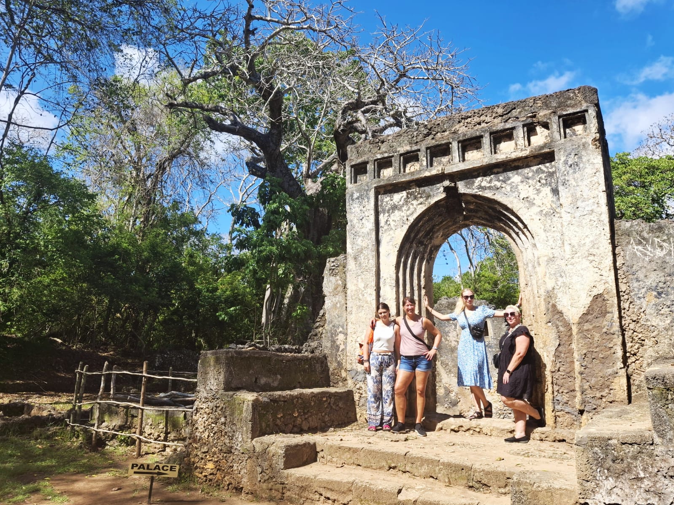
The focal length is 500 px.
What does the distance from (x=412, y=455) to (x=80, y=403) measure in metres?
6.10

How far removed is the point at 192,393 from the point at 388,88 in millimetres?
10151

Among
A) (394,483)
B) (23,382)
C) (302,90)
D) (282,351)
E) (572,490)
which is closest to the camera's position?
(572,490)

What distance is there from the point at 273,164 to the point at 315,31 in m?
4.15

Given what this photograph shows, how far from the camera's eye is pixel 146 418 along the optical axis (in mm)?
7310

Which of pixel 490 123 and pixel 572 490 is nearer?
pixel 572 490

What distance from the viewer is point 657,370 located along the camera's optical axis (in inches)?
130

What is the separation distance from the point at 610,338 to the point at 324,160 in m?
16.2

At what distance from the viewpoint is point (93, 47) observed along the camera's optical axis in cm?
982

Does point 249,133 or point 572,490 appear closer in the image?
point 572,490

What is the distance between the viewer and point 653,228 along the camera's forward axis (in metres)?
5.38

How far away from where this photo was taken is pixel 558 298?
18.8ft

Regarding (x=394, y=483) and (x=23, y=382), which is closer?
(x=394, y=483)

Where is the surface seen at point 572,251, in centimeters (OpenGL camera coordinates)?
(266, 2, -568)

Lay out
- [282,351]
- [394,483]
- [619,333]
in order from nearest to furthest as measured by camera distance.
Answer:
[394,483]
[619,333]
[282,351]

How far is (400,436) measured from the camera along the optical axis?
5.63 metres

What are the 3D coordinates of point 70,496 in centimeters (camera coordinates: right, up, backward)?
(-276, -253, -521)

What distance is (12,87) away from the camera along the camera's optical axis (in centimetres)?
1200

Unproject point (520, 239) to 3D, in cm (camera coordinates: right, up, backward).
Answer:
(235, 17, -641)

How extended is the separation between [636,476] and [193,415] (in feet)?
14.4

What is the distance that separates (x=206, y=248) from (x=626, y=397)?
1793cm

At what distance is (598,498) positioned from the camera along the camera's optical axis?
3252 millimetres

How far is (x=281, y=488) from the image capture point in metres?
4.73
